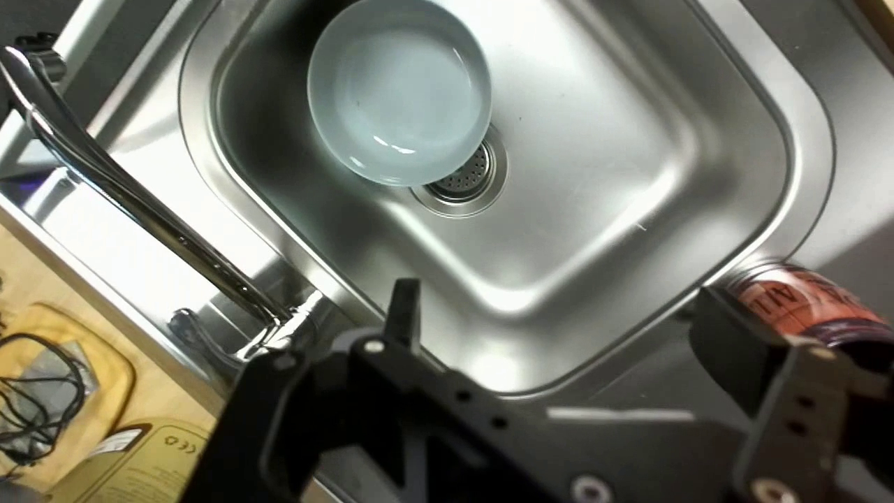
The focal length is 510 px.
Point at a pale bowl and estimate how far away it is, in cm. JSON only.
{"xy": [401, 94], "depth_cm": 54.5}
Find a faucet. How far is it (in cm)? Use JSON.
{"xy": [147, 196], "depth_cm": 34.4}
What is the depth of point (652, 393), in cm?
48.4
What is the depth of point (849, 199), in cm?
39.3
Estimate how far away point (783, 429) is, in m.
0.085
